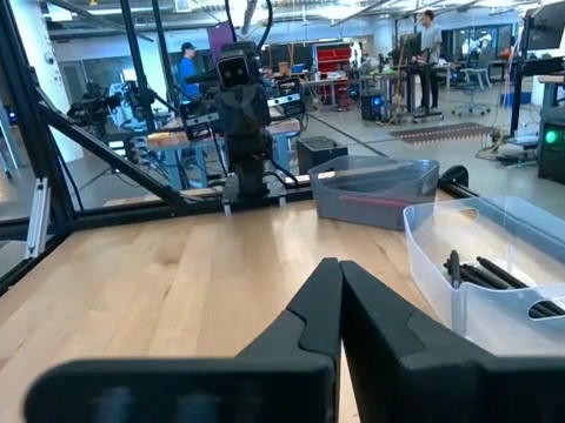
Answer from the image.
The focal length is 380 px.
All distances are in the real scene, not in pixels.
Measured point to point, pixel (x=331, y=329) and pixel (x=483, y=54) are 6.01 metres apart.
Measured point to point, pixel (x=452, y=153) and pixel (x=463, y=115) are 1.19 metres apart.
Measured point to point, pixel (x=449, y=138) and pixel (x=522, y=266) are 5.03 metres apart.
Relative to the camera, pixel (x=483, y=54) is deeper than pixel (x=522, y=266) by 4.54 metres.
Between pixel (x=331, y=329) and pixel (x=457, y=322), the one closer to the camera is pixel (x=331, y=329).
